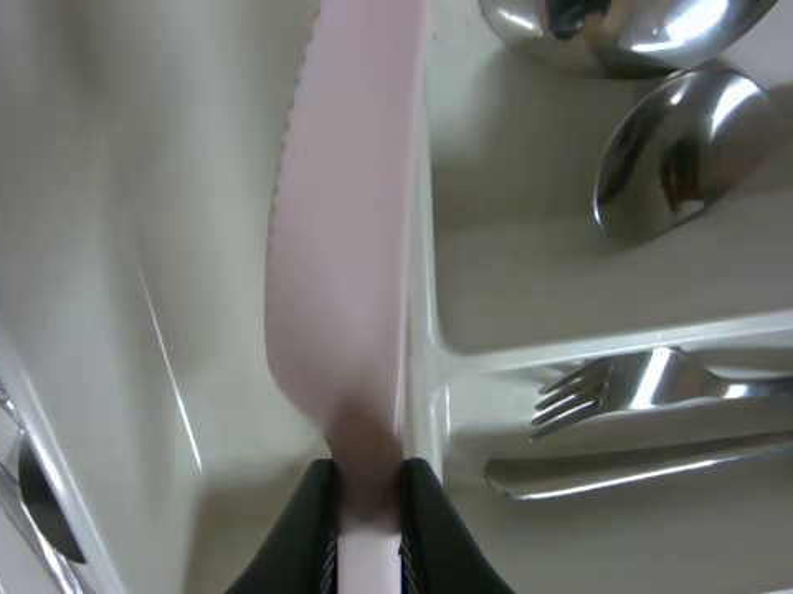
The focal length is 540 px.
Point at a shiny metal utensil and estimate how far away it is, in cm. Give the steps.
Location: (598, 38)
Edges: (503, 38), (737, 38)
Size in pixels = 737 − 503 = 234 px
Actual size ≈ 6.0 cm
Distance from the camera = focal length × actual size / size in pixels = 540 × 6.0 / 234 = 13.8 cm
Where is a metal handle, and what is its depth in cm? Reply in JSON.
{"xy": [547, 477], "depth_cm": 18.5}
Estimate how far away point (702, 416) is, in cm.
18.8
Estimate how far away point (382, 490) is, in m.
0.10
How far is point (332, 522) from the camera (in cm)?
7.5
